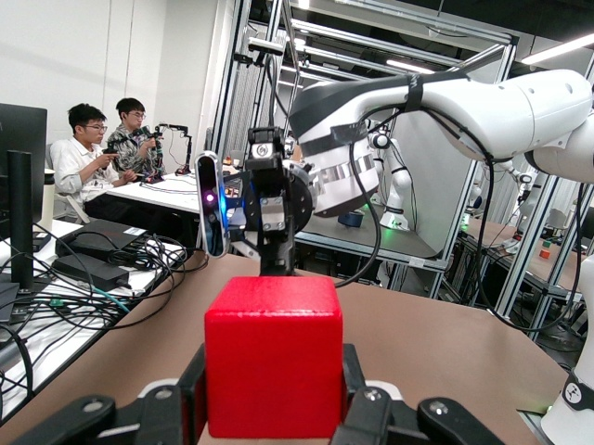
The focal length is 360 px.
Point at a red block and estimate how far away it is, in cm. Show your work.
Pixel: (273, 343)
Endpoints: (206, 357), (342, 357)
Size in the image = 342 - 206 = 136 px
True size ≈ 4.8 cm
Distance from the camera = focal length * true size / size in the image = 360 * 4.8 / 136 = 12.7 cm
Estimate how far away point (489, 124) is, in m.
0.46
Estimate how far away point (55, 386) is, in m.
0.60
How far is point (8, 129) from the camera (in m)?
0.80
